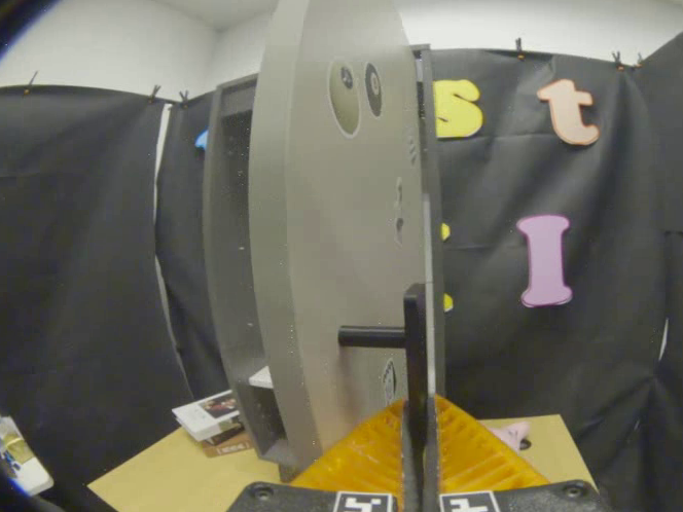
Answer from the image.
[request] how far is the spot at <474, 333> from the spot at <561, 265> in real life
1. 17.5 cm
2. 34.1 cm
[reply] 2. 34.1 cm
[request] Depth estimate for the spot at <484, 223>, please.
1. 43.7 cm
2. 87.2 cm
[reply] 2. 87.2 cm
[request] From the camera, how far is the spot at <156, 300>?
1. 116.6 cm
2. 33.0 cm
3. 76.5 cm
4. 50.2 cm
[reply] 1. 116.6 cm
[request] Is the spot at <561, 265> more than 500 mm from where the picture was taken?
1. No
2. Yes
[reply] 2. Yes
